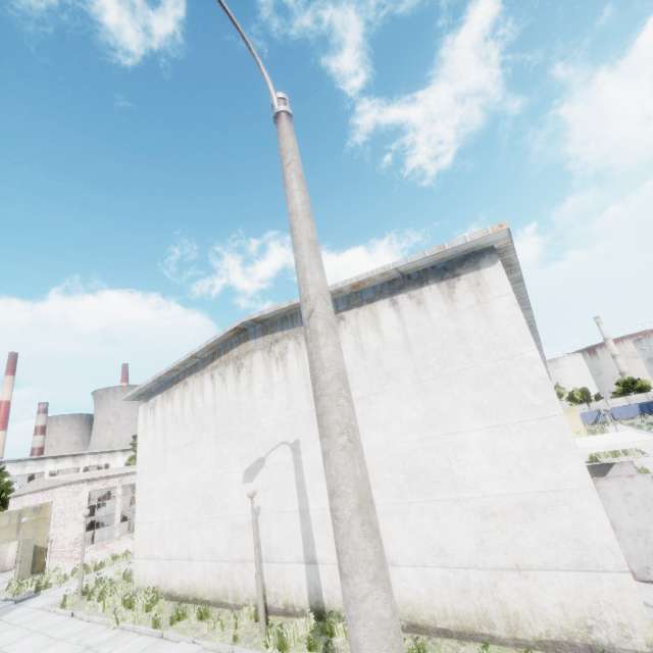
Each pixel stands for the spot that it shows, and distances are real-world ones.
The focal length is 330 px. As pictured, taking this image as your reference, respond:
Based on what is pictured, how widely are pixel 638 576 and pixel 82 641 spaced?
49.7ft

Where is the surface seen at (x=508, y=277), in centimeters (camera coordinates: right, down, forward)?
(552, -150, 989)

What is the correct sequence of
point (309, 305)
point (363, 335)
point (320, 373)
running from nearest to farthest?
point (320, 373)
point (309, 305)
point (363, 335)

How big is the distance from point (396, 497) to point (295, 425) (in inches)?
143

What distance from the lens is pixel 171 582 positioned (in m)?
12.0

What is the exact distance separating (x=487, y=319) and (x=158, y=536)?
14.5 meters

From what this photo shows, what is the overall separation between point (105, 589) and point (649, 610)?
738 inches

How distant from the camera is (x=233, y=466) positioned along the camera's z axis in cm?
1141

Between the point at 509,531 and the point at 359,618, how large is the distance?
225 inches

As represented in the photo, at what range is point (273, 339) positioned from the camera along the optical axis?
11.5 metres

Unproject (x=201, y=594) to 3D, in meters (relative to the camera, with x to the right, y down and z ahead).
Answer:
(-4.24, 9.08, 11.07)

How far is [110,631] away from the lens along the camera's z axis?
404 inches

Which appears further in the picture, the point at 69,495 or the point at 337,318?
the point at 69,495

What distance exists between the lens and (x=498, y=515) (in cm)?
679

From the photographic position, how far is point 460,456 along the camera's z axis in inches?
292

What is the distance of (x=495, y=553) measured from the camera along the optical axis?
22.0 feet

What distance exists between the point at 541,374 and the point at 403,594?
5.87 m

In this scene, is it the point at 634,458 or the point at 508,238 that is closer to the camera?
the point at 508,238

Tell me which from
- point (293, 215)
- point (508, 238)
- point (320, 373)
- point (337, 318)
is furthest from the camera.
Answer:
point (337, 318)

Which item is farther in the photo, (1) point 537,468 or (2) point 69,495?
(2) point 69,495

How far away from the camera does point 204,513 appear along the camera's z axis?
38.6ft

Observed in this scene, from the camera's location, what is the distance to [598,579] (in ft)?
19.0

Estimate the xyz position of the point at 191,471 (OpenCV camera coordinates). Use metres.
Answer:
(-5.23, 5.62, 12.62)
